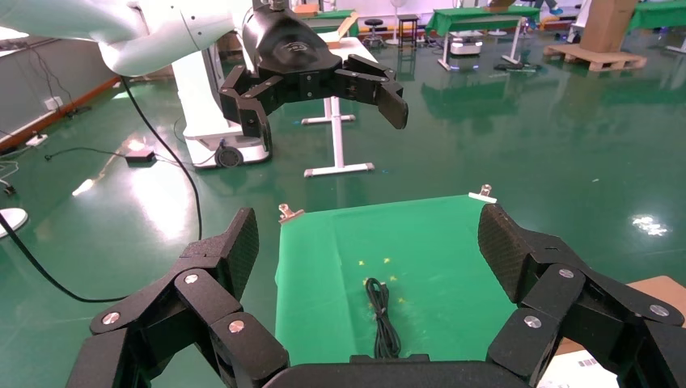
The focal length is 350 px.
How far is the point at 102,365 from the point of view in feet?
0.24

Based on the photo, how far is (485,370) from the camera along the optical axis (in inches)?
2.64

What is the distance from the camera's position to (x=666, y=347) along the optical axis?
0.08 metres
